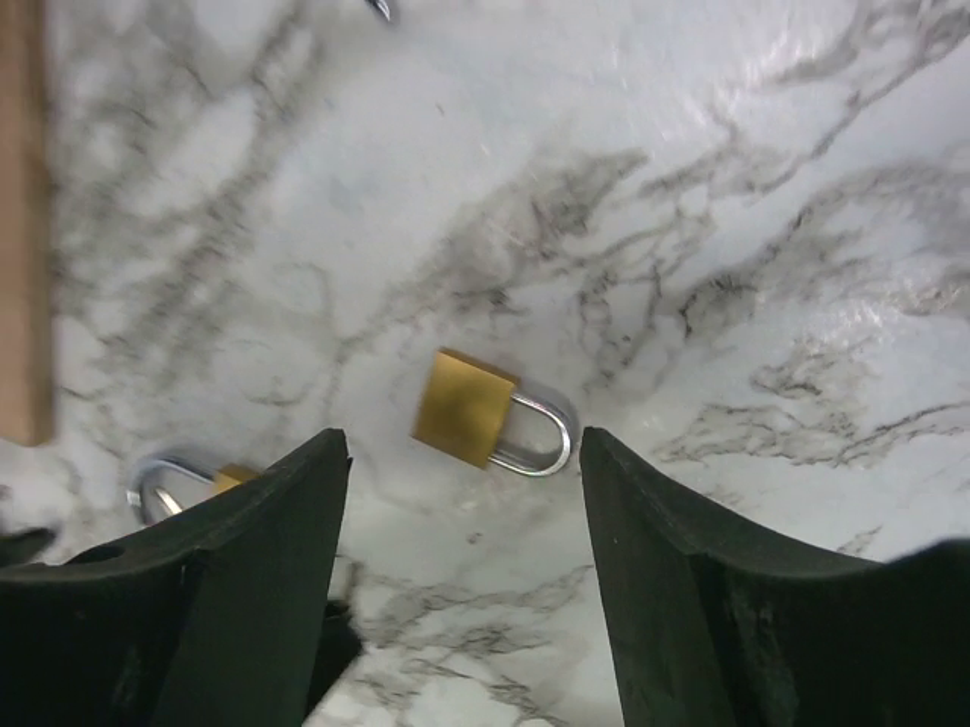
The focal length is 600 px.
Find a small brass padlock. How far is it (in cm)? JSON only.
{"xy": [470, 394], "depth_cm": 21.0}
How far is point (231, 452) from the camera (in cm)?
26.8
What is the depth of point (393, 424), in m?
0.238
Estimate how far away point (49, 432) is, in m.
0.296
